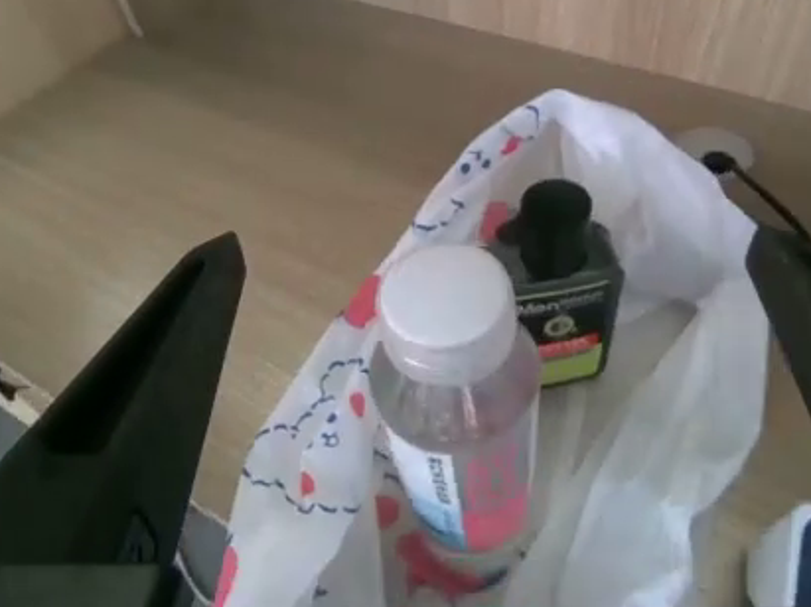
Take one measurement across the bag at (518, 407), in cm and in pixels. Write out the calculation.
Physical span ~ 18.1 cm
Endpoints: (331, 324), (717, 496)
Span in the image = sqrt((717 - 331)**2 + (496 - 324)**2) = 423 px
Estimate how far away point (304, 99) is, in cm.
57.5
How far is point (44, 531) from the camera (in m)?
0.065
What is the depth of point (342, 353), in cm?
27.7
